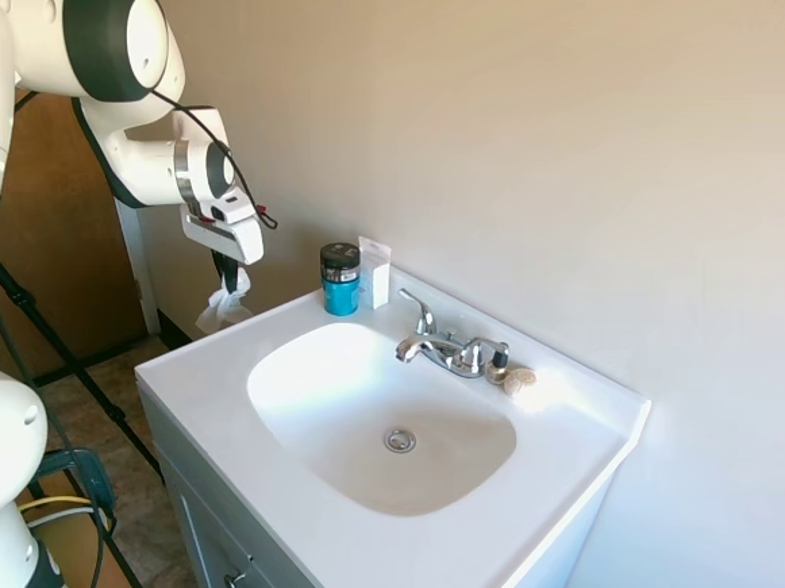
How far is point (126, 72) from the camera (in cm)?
41.7
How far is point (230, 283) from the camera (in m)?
1.027
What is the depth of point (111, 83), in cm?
41.8
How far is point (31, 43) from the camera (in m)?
0.395
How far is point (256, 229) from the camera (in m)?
0.924
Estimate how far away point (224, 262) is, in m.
0.998
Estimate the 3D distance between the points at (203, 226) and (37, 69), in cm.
57.3
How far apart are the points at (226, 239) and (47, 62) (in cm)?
54.0
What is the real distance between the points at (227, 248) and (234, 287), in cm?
11.1
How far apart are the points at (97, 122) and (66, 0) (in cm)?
27.8
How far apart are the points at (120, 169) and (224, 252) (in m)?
0.244
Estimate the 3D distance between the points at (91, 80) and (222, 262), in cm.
60.0
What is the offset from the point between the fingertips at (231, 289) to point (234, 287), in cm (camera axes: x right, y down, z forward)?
0.8, -0.5, -1.1
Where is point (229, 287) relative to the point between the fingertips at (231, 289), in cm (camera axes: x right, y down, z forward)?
0.1, -0.4, -2.1
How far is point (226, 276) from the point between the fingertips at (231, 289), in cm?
4.1
